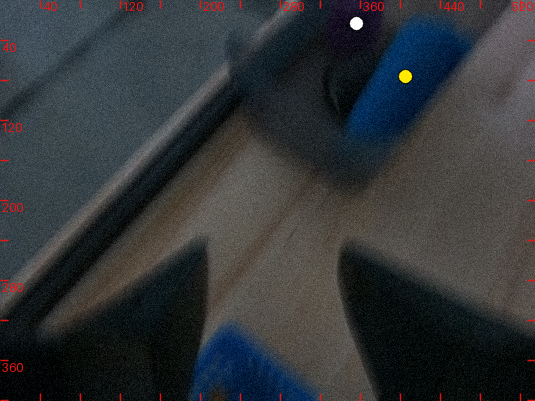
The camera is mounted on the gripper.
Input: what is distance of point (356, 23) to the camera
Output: 30.1 cm.
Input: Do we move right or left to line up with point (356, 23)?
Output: Right.
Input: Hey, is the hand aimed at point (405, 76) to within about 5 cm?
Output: No.
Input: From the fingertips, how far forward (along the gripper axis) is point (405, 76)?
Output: 16.2 cm.
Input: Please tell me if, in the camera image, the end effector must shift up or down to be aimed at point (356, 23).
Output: Up.
